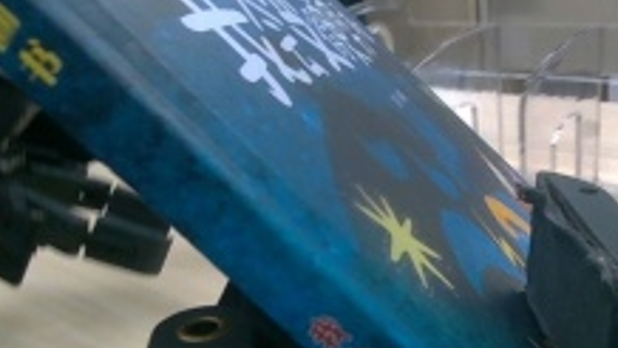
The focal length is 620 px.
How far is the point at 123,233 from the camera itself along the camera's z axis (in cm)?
33.3

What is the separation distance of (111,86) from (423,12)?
1997 millimetres

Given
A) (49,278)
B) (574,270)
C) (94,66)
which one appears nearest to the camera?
(94,66)

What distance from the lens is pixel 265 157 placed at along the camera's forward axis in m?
0.07

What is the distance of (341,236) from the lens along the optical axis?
0.218 ft

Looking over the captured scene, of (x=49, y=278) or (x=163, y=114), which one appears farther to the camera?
(x=49, y=278)

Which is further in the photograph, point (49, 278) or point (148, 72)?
point (49, 278)

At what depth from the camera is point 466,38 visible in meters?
0.42

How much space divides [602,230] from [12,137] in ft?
1.09

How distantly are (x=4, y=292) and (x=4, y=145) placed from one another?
0.16 metres

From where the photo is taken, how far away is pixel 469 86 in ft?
1.28

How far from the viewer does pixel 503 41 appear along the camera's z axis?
441 millimetres

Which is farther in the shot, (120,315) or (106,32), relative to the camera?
(120,315)

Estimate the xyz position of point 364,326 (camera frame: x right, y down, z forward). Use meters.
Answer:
(0.006, 0.015, 0.061)

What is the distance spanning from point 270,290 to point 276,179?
11 mm

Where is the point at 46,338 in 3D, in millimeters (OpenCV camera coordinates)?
(-161, 103, 401)

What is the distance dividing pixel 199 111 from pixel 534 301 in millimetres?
65

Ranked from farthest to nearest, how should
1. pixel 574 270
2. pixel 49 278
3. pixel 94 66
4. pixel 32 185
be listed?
pixel 49 278
pixel 32 185
pixel 574 270
pixel 94 66

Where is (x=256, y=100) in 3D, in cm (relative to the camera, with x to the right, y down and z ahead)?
(-0.6, -0.9, 7.7)

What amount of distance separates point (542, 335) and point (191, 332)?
0.05 meters

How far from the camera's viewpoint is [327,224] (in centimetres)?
6.6

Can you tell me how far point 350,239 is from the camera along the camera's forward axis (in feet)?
0.22

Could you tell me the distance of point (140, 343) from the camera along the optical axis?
0.38 meters
